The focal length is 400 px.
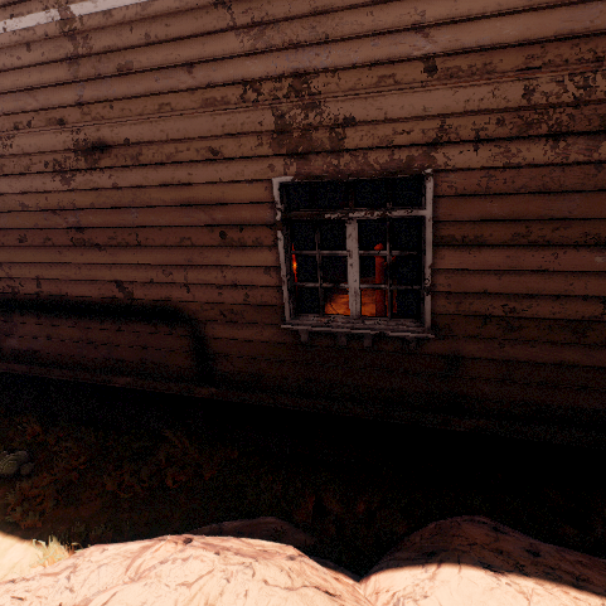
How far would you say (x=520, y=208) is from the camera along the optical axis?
3.19 m

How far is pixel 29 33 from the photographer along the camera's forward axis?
3.78 meters

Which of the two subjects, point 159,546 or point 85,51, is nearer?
point 159,546

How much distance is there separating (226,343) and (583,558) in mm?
3496

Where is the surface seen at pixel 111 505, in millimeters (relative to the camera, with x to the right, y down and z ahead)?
(-2109, 2194, 4660)

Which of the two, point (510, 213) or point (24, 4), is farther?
point (24, 4)

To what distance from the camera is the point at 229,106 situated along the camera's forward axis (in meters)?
3.52

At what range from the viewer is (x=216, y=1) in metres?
3.19

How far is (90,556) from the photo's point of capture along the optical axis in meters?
3.12

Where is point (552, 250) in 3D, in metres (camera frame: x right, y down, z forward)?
(2.02, -0.45, 3.26)

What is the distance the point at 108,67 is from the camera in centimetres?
369

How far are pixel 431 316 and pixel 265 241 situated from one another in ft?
5.69

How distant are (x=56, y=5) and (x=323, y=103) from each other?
2834mm

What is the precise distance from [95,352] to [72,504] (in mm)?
1696

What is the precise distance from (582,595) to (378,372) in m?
2.07

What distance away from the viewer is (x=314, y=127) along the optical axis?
11.1ft

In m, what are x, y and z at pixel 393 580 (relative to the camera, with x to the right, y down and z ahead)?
(0.62, 1.87, 2.97)

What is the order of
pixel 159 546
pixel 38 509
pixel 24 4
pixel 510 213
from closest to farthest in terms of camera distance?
pixel 159 546 < pixel 510 213 < pixel 24 4 < pixel 38 509

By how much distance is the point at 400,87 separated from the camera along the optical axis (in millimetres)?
3087

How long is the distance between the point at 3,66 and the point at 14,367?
3.85 meters

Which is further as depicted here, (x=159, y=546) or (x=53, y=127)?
(x=53, y=127)

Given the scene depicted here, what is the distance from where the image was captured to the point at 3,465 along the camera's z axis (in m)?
5.06

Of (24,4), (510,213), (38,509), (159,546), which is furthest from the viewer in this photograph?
(38,509)
